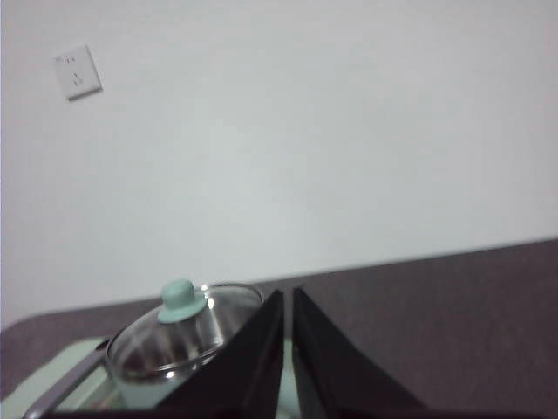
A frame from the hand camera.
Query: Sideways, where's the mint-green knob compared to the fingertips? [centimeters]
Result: left 10.0
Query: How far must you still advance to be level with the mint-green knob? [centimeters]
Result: 21.9
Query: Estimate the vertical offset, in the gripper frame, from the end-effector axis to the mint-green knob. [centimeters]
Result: down 15.2
